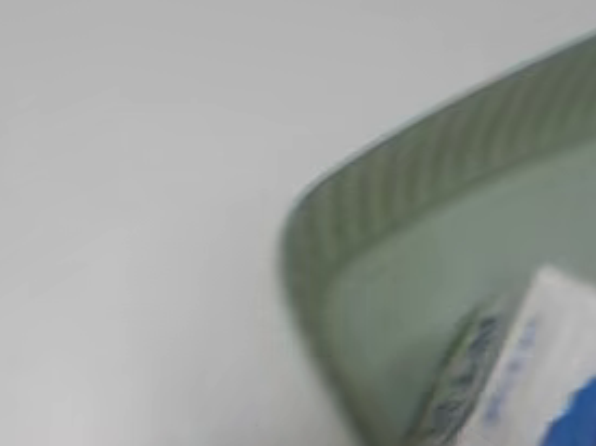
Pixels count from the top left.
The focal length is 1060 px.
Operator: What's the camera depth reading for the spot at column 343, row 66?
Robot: about 46.1 cm
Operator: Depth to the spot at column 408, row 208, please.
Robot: about 42.9 cm
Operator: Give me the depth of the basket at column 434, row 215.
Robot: about 43.5 cm
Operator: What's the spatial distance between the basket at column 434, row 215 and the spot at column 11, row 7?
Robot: about 20.1 cm
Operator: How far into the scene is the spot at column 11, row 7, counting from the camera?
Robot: about 46.1 cm
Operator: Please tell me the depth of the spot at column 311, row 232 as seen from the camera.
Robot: about 40.5 cm
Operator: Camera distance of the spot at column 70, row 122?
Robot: about 44.8 cm
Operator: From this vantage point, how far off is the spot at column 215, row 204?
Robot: about 44.3 cm
